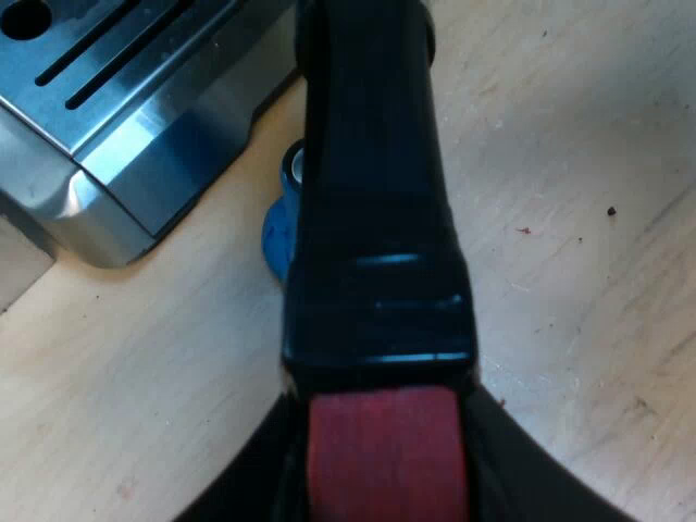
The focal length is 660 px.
At what distance from the camera does point [618, 377] appear?
I'd estimate 26.3 cm.

Give an estimate of the distance between point [521, 253] and point [124, 485].
I get 18.2 cm.

Say how far point [418, 264] is from point [141, 440].
Roughly 19.6 cm in a straight line.

Camera distance of point [418, 264]?
That's 9.0 cm.

Taking depth into account, what's the distance between point [230, 456] and point [618, 377]?
Estimated: 21.3 cm.

